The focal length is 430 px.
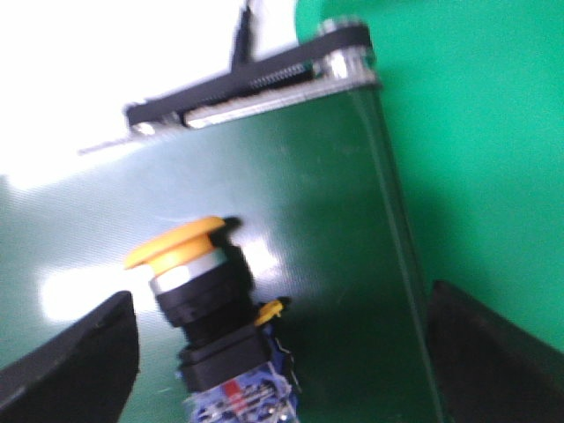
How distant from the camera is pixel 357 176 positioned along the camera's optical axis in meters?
0.173

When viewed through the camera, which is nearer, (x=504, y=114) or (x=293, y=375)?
(x=293, y=375)

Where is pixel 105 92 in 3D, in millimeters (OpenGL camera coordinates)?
(-103, 65, -259)

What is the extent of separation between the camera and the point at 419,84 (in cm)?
24.3

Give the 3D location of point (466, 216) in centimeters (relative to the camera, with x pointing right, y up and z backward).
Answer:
(10.0, -0.8, -23.4)

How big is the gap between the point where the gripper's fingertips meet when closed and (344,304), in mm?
58

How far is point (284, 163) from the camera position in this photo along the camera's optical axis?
0.176m

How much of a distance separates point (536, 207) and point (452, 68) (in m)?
0.087

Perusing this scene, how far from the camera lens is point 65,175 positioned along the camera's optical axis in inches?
7.19

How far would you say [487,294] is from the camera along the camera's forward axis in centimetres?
22.8

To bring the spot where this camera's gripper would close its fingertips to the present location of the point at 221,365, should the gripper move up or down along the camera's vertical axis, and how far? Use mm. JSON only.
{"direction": "down", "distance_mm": 24}

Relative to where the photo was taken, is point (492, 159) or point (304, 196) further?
point (492, 159)

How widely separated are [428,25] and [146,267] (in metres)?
0.199

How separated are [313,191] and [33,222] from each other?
0.382 ft

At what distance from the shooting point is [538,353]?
0.078 metres

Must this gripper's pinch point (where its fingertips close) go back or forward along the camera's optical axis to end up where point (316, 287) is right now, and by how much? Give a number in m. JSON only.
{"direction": "forward", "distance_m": 0.054}

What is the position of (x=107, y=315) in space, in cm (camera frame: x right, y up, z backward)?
(-3.8, -2.5, -9.7)

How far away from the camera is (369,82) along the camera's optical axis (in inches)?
6.98

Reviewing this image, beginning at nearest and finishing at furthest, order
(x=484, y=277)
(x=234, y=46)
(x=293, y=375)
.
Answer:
(x=293, y=375) < (x=484, y=277) < (x=234, y=46)

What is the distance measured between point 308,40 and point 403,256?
0.098m

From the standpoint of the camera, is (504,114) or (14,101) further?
(14,101)

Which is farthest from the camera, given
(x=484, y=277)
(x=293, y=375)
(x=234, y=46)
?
(x=234, y=46)

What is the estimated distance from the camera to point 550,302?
0.741 ft

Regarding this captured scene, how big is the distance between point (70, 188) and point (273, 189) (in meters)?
0.085

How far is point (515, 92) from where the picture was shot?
23.9 cm

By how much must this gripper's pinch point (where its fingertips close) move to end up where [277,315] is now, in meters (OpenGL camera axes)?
(-0.004, -0.013, -0.054)

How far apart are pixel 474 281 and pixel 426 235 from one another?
0.034 meters
